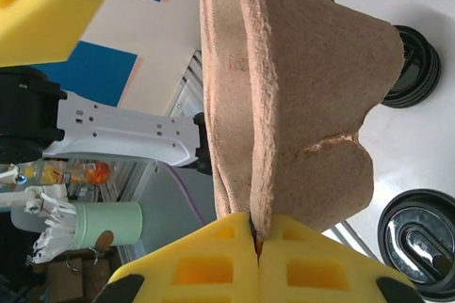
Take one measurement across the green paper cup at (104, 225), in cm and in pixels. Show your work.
True size ~ 15.1 cm
Endpoints: (76, 225), (141, 225)
Apparent size = 141 - 76 = 65 px
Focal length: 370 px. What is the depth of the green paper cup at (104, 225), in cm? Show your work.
Distance from the camera = focal length * true size / apparent size = 370 * 15.1 / 65 = 86.0 cm
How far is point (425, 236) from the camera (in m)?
0.30
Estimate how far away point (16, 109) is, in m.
0.36
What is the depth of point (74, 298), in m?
2.62
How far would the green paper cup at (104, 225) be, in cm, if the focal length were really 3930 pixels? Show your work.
Distance from the camera = focal length * true size / apparent size = 3930 * 15.1 / 65 = 913.0 cm
